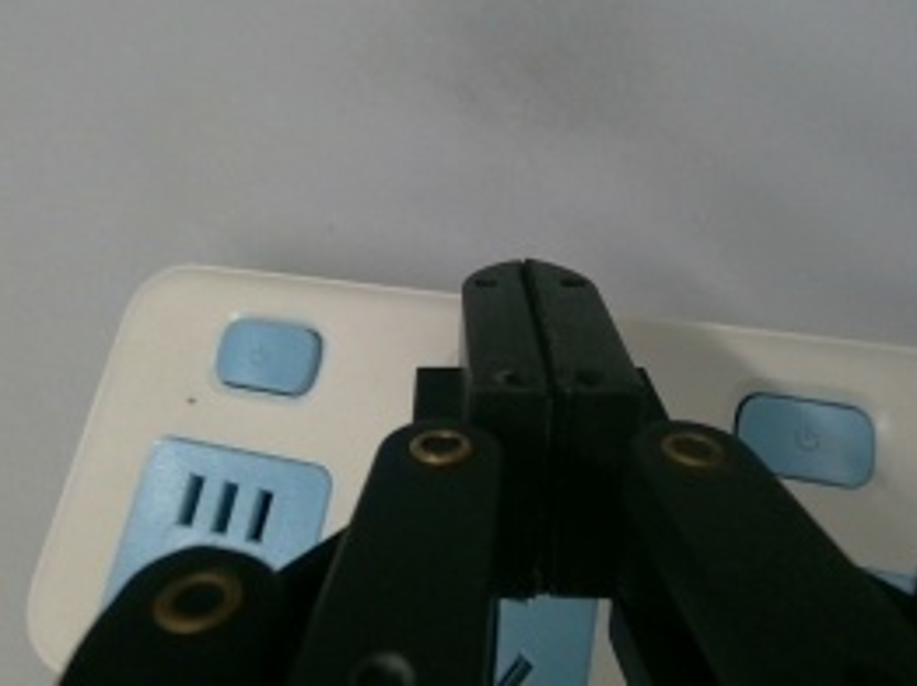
**Give me the width of the button near column 813, row 439, please. In millimetres, please. Use a full sentence.**
To grasp the button near column 813, row 439, the gripper must open about 11 mm.

